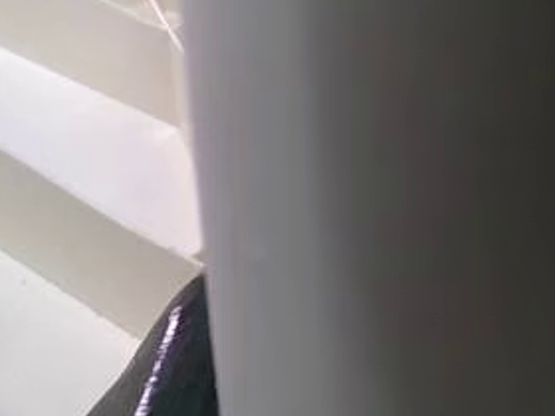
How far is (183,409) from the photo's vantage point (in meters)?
0.06

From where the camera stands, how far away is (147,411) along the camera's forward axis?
0.06 metres

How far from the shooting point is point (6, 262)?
0.688ft

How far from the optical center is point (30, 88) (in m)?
0.26

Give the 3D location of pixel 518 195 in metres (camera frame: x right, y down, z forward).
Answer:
(0.014, -0.001, 0.047)

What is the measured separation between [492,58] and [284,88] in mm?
15

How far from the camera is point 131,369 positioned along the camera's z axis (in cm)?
7.3

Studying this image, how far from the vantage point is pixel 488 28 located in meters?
0.04

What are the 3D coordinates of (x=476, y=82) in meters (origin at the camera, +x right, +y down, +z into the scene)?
(0.011, -0.007, 0.045)

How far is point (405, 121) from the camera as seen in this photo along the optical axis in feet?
0.16

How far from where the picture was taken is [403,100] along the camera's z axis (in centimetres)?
4.7

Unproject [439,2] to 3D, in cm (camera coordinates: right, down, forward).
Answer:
(0.9, -1.2, 4.4)

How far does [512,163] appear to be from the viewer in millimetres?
46
